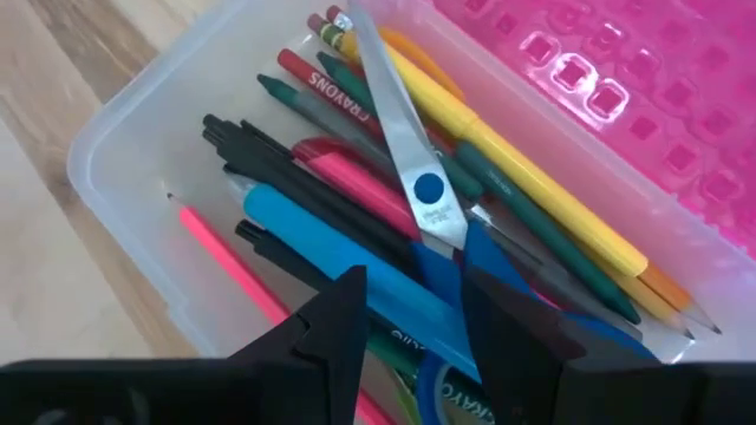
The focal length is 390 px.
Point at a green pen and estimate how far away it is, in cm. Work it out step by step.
Pixel: (541, 224)
Edges: (459, 144), (639, 321)
Apparent size = sqrt((639 - 459)**2 + (321 - 144)**2) = 252 px
True size ~ 8.6 cm
Distance = focal length * true size / apparent size = 390 * 8.6 / 252 = 13.3 cm
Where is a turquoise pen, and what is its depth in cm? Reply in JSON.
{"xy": [399, 300], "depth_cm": 11.8}
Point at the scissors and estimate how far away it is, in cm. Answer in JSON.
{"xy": [453, 235], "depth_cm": 13.0}
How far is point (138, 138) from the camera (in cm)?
15.0
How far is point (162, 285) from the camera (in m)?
0.163
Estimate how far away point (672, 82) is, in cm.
14.8
